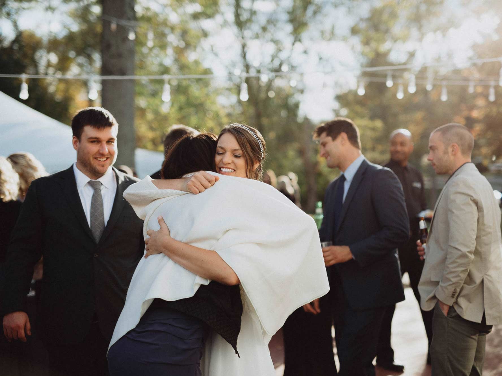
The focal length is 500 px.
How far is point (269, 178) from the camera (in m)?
7.09
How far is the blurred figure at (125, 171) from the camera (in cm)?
535.9
